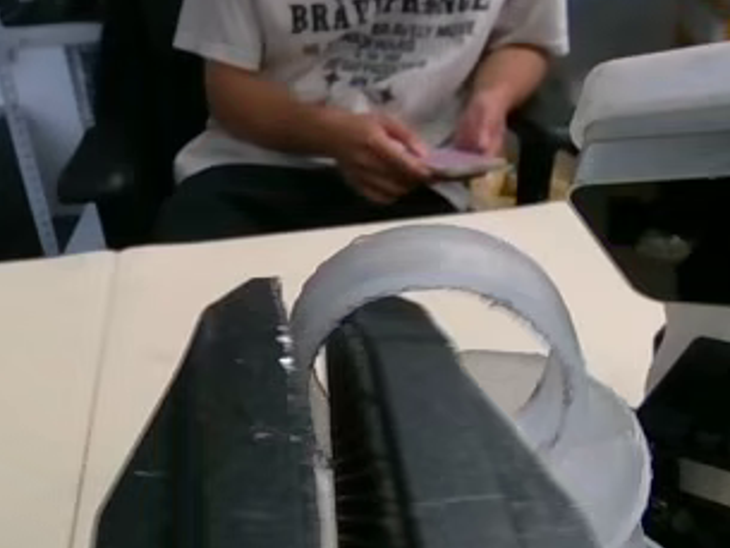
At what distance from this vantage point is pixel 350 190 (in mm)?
1171

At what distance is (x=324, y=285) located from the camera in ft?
0.309

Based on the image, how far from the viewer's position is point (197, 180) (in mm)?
1189

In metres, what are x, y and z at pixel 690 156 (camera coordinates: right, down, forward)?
(0.052, -0.019, 0.164)

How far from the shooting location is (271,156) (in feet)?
3.964

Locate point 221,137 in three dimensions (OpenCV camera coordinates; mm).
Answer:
(-189, -180, 1224)

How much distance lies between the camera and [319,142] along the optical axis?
1141 millimetres

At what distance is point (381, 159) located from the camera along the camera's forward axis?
1108 mm

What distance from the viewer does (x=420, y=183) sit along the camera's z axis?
1119 millimetres

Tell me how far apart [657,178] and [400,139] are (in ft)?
3.171

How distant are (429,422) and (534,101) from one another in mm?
1261

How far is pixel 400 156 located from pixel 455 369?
1.026 metres

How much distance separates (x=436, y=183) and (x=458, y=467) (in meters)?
1.071

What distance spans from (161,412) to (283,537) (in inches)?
0.76

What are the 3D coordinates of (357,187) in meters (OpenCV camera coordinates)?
(-0.012, -0.104, 1.140)

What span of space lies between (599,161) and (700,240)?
2.3 cm

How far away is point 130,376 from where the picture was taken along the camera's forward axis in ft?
1.802

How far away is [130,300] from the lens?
2.071 ft
